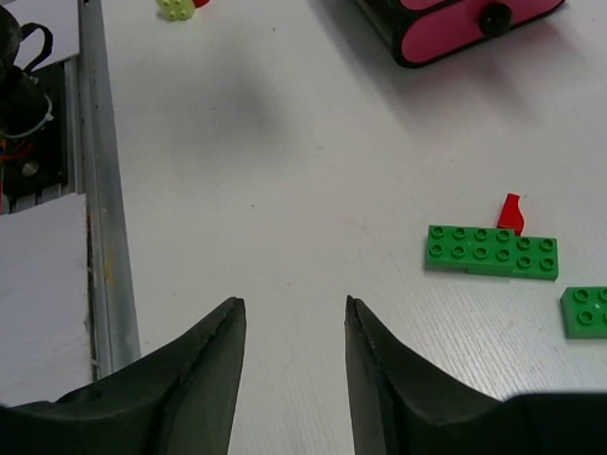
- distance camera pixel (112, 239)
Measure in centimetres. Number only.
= 46.8
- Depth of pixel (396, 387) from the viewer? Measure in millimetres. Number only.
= 80
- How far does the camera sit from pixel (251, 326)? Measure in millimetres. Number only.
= 387
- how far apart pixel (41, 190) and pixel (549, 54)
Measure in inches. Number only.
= 21.2
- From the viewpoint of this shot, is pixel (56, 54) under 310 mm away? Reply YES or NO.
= NO.
